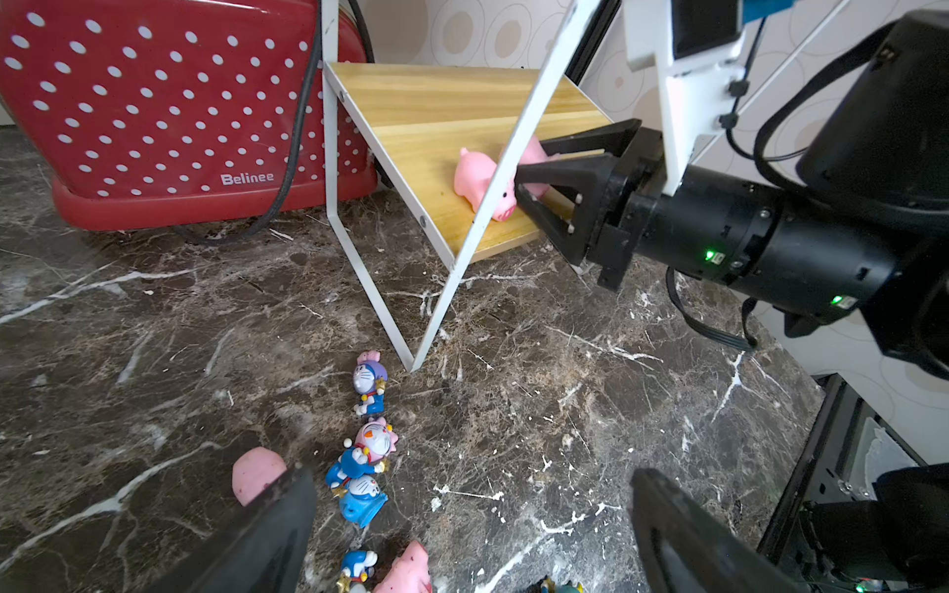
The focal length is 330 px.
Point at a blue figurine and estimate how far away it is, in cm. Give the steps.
Position in the image: (364, 499)
Endpoints: (347, 489), (377, 512)
Size in the image = √((377 - 347)² + (512 - 489)²) = 38 px
Physical size ≈ 2.7 cm
Depth = focal length · physical size / size in the image = 330 · 2.7 / 38 = 23.4 cm
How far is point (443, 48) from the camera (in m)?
0.560
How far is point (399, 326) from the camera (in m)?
0.347
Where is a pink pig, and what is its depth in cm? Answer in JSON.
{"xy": [476, 165], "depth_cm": 21.5}
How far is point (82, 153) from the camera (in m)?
0.245
